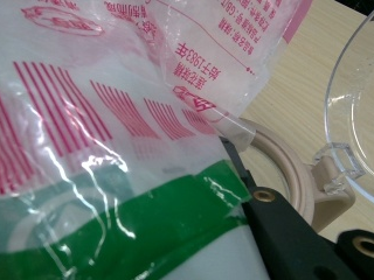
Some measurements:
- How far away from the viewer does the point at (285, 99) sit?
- about 28.9 centimetres
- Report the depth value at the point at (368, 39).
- about 10.5 centimetres
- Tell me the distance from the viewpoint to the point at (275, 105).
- about 28.2 centimetres
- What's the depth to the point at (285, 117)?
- about 27.2 centimetres
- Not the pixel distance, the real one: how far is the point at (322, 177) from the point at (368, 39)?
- about 6.1 centimetres
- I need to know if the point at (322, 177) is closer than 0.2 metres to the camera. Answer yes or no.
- yes
